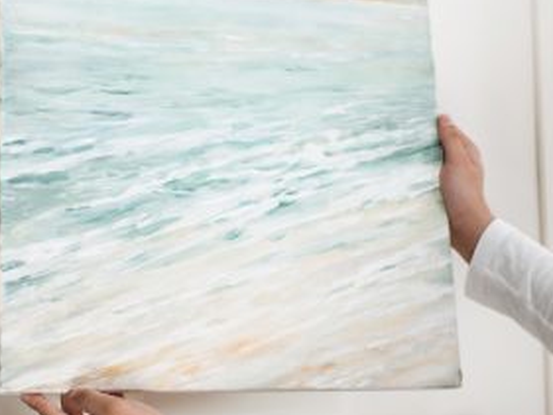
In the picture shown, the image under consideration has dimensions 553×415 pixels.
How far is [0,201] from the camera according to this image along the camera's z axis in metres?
1.84

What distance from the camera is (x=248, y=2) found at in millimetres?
2037

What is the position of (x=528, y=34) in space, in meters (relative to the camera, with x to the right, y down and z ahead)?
(0.42, -0.29, 2.31)

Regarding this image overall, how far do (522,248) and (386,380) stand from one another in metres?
0.27

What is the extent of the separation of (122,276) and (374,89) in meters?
0.48

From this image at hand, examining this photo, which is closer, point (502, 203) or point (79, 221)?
point (79, 221)

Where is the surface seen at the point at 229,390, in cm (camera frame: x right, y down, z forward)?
(-6, 25, 190)

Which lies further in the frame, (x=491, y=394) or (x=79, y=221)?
(x=491, y=394)

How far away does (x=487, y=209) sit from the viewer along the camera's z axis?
2.07 meters

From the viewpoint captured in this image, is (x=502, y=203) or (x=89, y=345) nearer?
(x=89, y=345)

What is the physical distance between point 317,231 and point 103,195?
0.32 m

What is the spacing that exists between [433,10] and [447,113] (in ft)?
0.56

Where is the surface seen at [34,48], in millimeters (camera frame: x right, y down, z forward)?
(-327, -216, 1898)

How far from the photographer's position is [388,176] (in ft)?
6.75

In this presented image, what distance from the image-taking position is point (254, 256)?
197cm

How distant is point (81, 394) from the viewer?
1.75m

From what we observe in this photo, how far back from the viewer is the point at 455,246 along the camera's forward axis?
2.09 metres

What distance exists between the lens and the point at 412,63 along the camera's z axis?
2119 mm

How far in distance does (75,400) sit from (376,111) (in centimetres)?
64

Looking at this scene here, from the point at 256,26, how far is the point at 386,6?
0.22 meters

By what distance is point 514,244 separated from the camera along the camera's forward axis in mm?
1960
